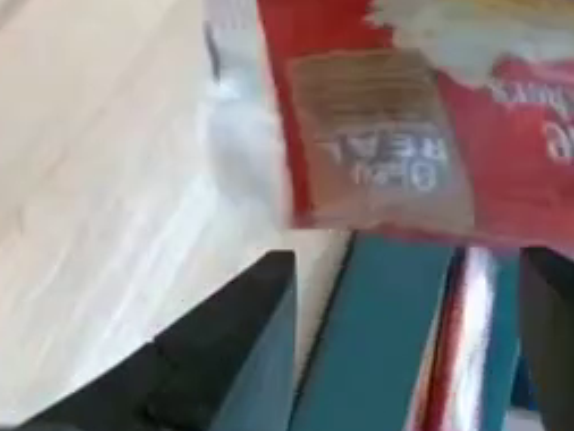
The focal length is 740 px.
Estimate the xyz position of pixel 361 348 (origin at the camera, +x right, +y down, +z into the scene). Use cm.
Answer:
(4.8, 8.3, 47.4)

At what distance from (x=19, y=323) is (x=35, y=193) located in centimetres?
3.9

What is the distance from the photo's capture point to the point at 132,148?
26.2 centimetres

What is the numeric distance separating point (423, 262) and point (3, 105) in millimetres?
344

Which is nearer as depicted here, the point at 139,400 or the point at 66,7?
the point at 139,400

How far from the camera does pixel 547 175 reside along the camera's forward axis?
0.143 meters

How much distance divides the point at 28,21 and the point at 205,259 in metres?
0.150

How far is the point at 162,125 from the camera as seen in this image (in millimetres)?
275

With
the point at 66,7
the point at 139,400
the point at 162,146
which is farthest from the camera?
the point at 162,146

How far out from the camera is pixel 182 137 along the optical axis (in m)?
0.291

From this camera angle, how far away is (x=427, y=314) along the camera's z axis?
470mm

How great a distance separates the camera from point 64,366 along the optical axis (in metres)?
0.252

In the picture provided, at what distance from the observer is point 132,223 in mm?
271

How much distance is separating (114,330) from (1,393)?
0.179ft

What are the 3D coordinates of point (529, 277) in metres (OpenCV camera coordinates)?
(0.033, 0.008, 0.099)

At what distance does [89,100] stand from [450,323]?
0.318m

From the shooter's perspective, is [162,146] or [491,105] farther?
[162,146]

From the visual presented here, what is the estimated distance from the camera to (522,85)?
15.2 centimetres

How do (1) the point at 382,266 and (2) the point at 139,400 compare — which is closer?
(2) the point at 139,400

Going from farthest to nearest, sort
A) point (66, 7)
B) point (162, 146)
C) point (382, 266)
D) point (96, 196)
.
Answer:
point (382, 266) > point (162, 146) > point (96, 196) > point (66, 7)

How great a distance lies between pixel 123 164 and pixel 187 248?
64mm

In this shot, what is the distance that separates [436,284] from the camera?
0.480 m

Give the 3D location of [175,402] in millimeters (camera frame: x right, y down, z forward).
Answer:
(-9, 16, 64)
